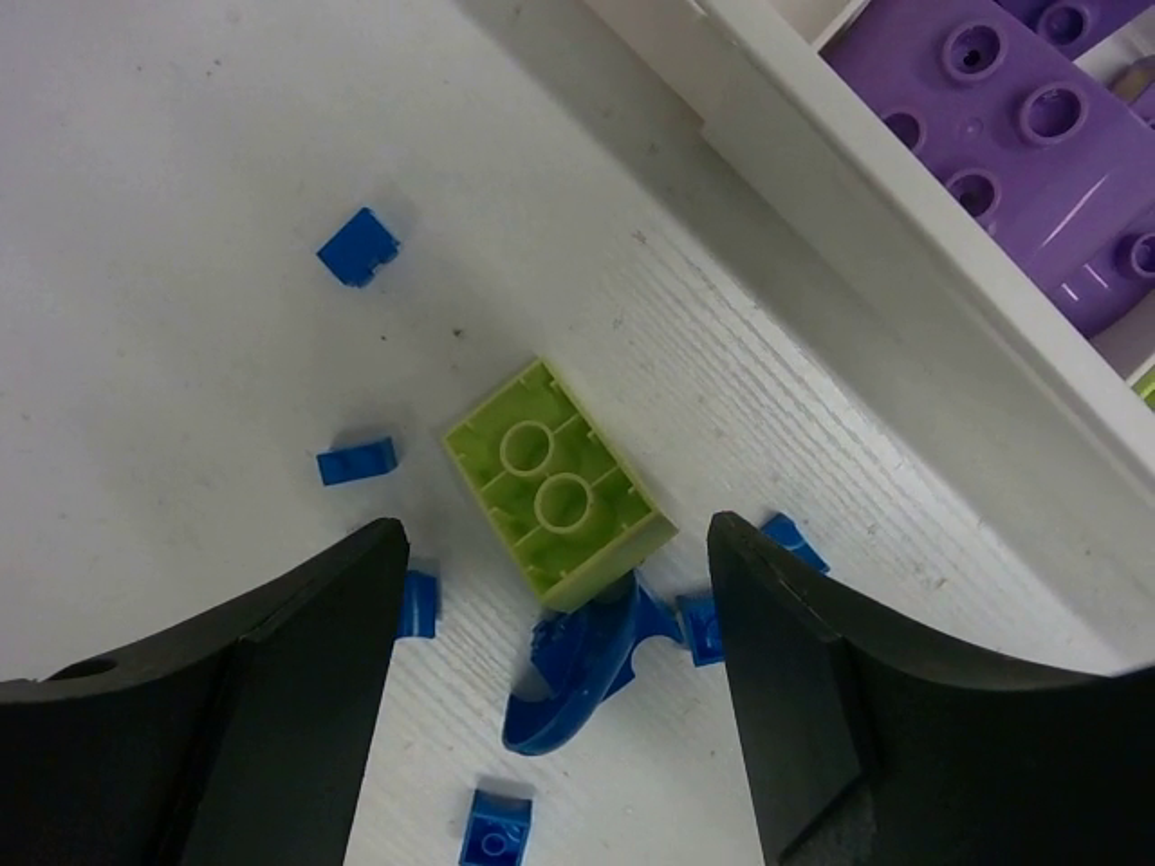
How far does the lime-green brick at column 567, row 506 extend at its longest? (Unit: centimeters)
4.9 cm
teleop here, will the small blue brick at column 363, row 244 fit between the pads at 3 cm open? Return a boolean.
true
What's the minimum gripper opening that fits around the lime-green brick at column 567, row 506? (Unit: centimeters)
3.0 cm
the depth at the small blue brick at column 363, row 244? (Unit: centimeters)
16.0 cm
